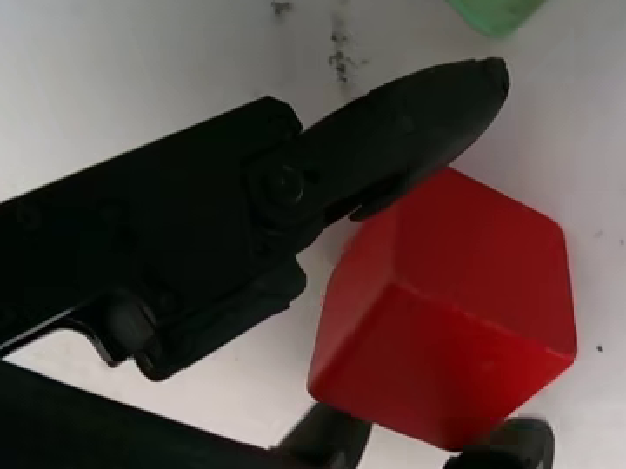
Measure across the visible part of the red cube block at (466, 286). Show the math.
Actual size ≈ 6.4 cm
Endpoints: (400, 433), (507, 197)
Size in the image = sqrt((507 - 400)^2 + (433 - 197)^2) = 259 px
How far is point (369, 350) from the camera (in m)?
0.150
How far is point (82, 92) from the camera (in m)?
0.166
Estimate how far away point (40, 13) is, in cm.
15.2
